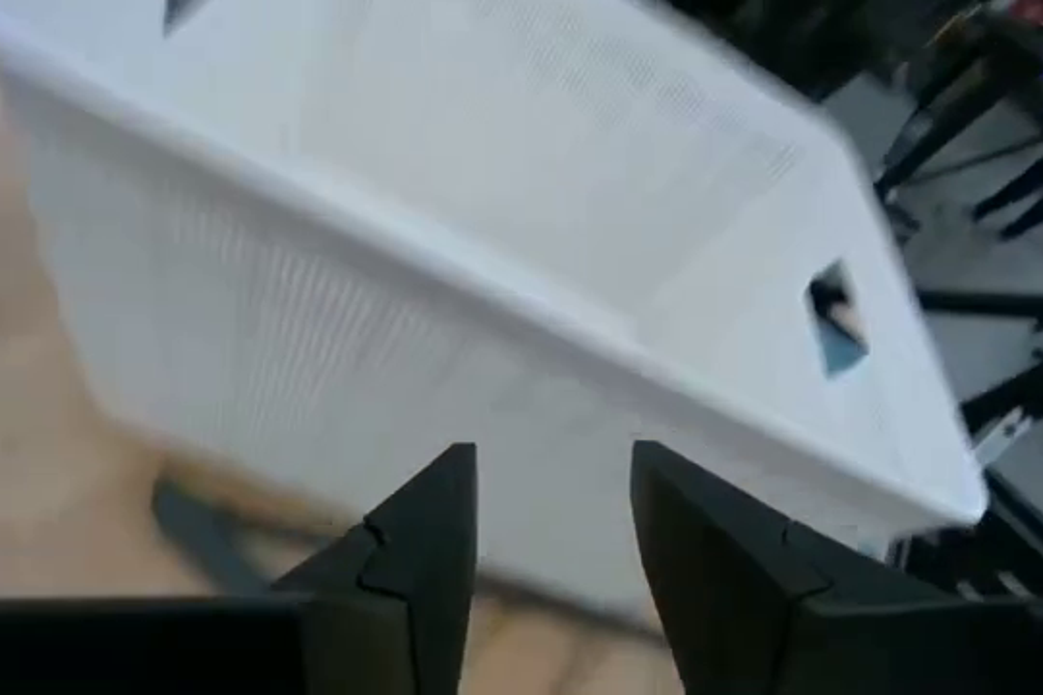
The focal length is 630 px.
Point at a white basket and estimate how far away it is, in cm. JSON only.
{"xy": [437, 222], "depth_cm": 49.8}
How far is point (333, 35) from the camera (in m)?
0.409
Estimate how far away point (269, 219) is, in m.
0.170
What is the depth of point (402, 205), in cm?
49.0
